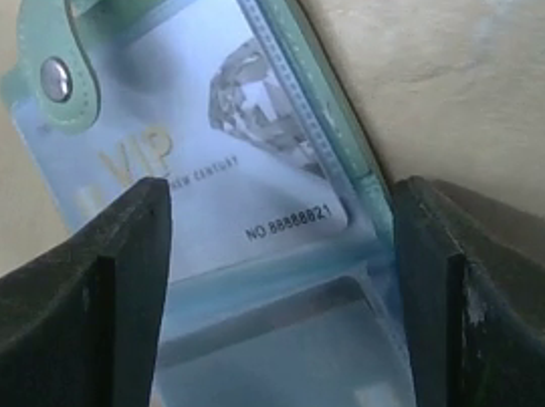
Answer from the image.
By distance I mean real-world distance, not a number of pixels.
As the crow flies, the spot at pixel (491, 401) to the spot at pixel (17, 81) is 16.9 centimetres.
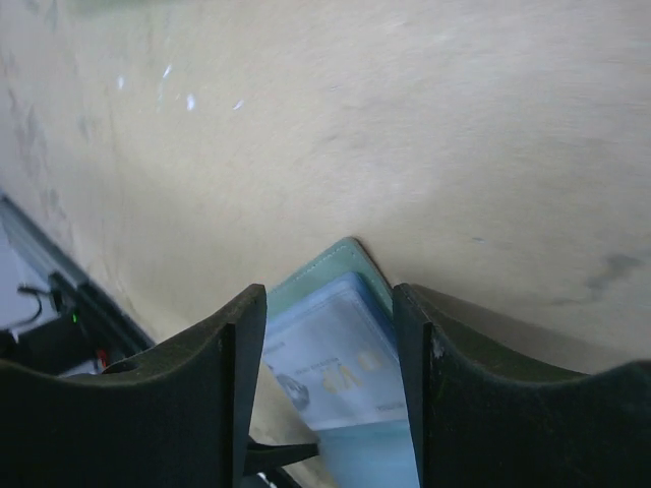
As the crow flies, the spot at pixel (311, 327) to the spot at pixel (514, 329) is 8.5 centimetres.
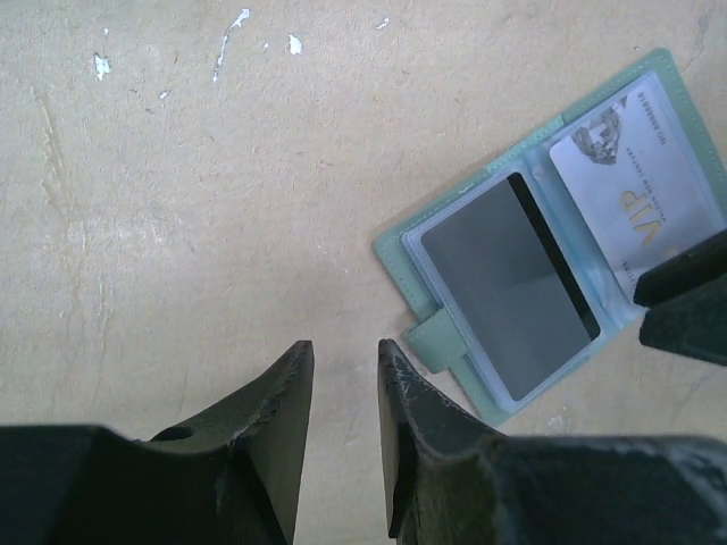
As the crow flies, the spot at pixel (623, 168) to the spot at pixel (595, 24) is 6.5 centimetres.
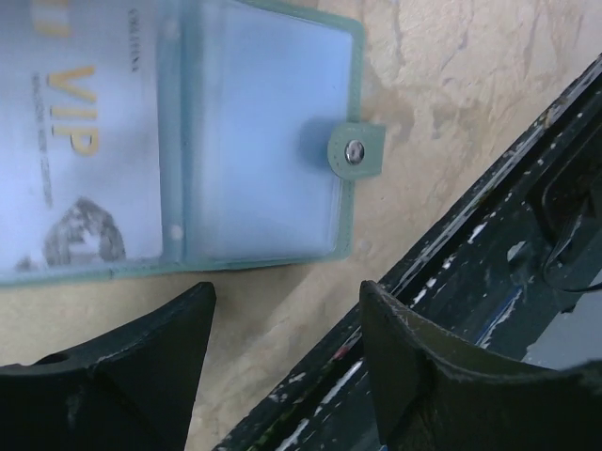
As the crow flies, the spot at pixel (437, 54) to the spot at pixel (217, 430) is 21.1 centimetres.
